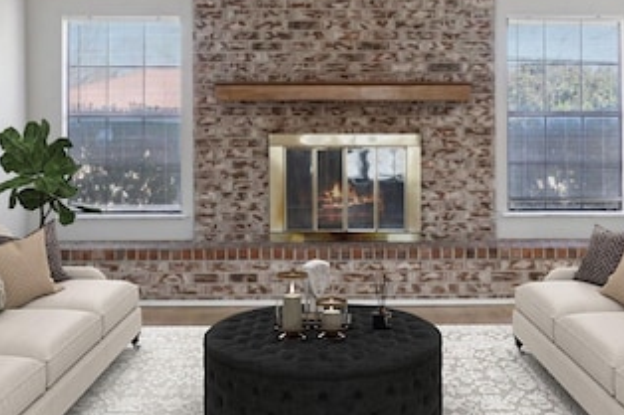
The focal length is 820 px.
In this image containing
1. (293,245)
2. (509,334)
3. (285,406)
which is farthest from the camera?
(293,245)

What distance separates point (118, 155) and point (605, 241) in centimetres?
432

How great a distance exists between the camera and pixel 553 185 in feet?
23.7

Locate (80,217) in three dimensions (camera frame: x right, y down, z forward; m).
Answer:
(-2.02, 0.08, 7.27)

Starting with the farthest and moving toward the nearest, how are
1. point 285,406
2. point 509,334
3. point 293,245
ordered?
point 293,245, point 509,334, point 285,406

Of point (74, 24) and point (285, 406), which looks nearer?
point (285, 406)

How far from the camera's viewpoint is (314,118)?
698 centimetres

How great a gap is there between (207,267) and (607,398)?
377 cm

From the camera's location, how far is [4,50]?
670 centimetres

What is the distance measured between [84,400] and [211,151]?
3068 millimetres

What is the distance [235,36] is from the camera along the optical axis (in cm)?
696

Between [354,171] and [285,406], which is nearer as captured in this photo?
[285,406]

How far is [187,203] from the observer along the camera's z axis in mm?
7225

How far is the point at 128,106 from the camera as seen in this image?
7283mm

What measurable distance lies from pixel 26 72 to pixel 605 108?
16.8ft

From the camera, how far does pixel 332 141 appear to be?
6992 mm

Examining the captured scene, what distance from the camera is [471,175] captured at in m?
7.03

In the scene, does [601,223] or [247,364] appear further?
[601,223]

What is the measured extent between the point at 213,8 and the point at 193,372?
340 centimetres

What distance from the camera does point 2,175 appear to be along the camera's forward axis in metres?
6.81

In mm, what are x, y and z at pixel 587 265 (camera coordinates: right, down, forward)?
(1639, 340, 4841)

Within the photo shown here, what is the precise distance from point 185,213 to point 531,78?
3.28m

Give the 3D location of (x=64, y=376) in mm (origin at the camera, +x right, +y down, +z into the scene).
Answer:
(-1139, 773, 3913)
